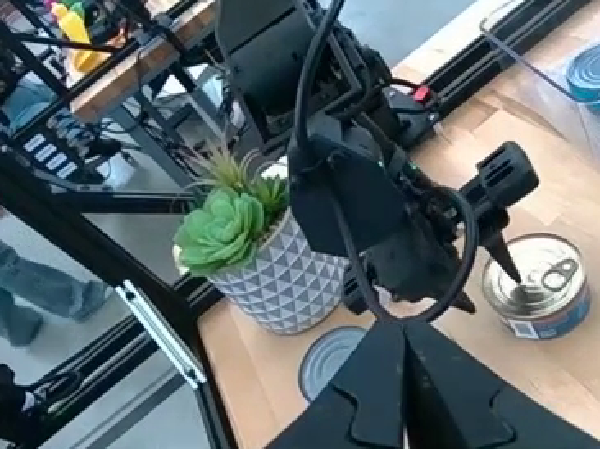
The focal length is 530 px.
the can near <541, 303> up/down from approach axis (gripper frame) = 13.4 cm down.
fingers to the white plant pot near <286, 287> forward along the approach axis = 39.6 cm.
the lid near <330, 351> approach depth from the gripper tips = 35.2 cm.
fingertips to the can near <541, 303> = 34.5 cm.
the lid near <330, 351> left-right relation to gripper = Left.
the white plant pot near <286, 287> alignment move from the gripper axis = 8.1 cm to the left and 17.0 cm down.
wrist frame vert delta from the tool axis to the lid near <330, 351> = 21.8 cm down.
